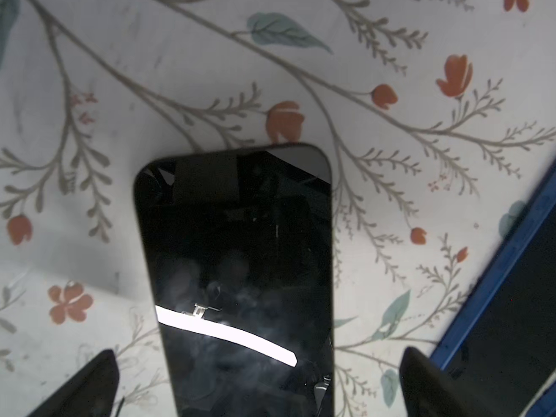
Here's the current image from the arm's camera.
Guess how far the tilted phone is from the lens. Report lengths in metres. Return JSON.
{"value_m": 0.113}
Sideways and up-down adjustment to point the claw at the tilted phone in metres? Return JSON. Positive means right and up.
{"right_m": -0.008, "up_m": 0.011}
